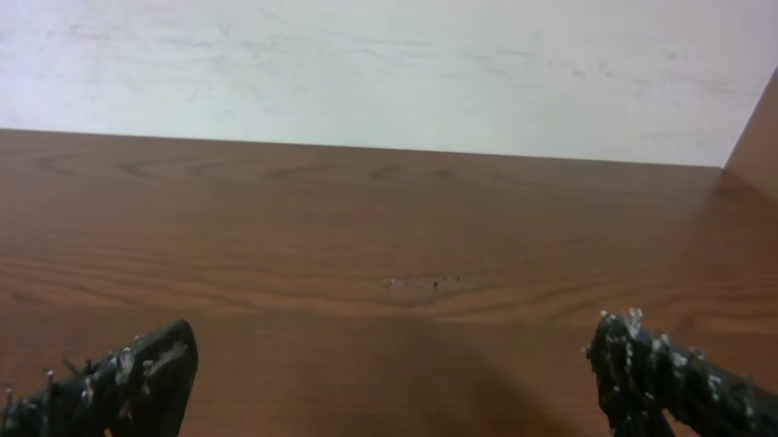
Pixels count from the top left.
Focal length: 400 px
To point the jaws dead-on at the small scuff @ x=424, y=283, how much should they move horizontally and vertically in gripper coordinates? right: 3.4cm; down: 13.1cm
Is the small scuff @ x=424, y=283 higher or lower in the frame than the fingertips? higher
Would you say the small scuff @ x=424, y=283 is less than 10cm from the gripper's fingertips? nope
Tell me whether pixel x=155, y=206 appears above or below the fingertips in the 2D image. above
